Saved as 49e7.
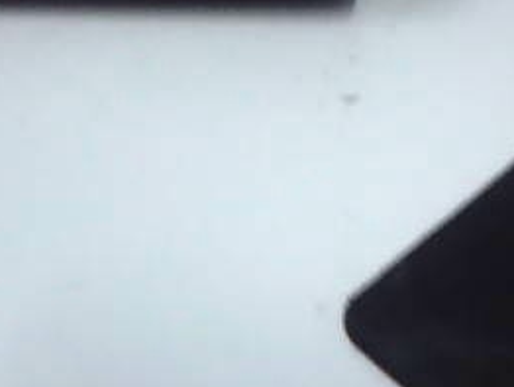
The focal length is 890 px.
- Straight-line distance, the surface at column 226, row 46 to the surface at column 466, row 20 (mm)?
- About 66 millimetres.
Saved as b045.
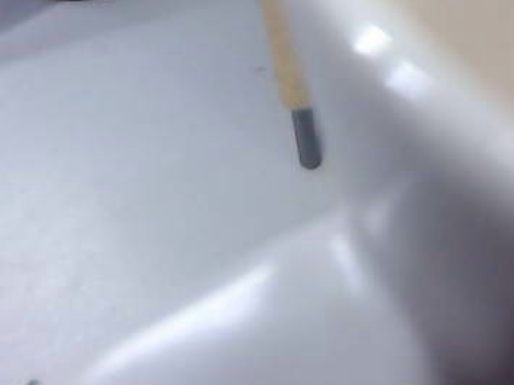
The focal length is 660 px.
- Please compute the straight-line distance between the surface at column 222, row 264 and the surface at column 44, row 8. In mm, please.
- About 136 millimetres.
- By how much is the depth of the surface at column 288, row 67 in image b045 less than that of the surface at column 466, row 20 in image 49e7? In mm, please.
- 85 millimetres.
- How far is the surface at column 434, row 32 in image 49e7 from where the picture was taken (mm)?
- About 243 millimetres.
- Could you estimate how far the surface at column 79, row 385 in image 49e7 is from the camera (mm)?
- About 184 millimetres.
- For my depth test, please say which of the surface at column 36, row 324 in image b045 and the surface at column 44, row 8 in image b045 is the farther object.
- The surface at column 44, row 8 in image b045.
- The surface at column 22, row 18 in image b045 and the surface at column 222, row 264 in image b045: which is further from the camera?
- The surface at column 22, row 18 in image b045.
